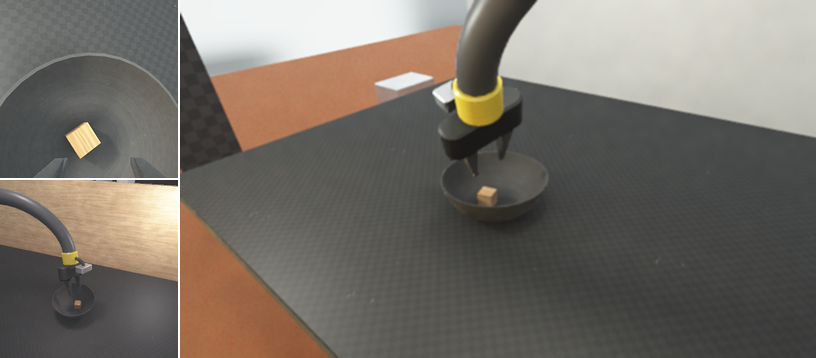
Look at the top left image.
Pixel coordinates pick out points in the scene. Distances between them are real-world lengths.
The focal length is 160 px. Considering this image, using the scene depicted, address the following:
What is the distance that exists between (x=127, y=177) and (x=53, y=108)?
0.394 feet

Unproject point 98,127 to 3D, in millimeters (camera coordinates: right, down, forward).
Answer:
(12, 49, 202)

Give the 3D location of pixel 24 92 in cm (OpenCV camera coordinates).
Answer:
(-5.7, 0.3, 14.6)

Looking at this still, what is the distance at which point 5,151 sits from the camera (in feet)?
0.478

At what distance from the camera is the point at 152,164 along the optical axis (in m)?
0.182

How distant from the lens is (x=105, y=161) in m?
0.195

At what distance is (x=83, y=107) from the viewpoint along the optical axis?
0.201 meters

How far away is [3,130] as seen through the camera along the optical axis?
0.462 ft

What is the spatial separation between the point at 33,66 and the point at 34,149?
99 millimetres

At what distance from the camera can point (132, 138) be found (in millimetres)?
201

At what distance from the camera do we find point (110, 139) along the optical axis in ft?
0.662

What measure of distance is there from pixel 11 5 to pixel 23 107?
0.475 feet

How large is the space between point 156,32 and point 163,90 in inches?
5.44

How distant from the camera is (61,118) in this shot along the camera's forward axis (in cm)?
19.2

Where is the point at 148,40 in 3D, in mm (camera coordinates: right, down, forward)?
(95, -78, 251)

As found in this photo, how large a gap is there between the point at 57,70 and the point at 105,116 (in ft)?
0.292

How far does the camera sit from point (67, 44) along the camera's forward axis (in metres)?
0.220
